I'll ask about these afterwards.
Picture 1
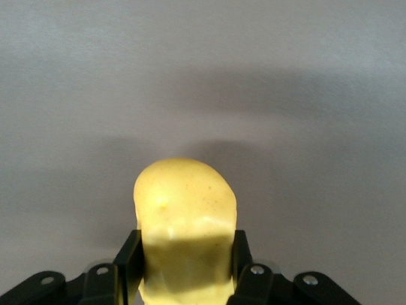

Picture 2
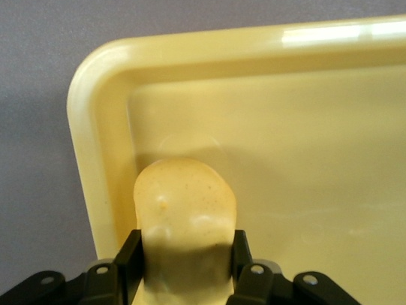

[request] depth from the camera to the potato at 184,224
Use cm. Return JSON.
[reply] {"result_cm": 13.2}
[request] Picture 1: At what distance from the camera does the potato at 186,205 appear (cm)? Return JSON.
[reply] {"result_cm": 13.2}
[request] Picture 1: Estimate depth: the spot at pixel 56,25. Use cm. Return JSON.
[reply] {"result_cm": 18.4}
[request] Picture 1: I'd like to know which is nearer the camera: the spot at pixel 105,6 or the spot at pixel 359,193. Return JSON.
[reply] {"result": "spot at pixel 105,6"}
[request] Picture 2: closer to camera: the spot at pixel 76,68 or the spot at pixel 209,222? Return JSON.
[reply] {"result": "spot at pixel 209,222"}
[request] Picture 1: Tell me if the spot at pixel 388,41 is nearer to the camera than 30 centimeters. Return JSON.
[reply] {"result": true}
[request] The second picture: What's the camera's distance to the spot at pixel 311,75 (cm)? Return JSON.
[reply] {"result_cm": 16.8}
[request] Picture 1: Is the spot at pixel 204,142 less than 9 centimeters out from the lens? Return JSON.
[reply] {"result": false}
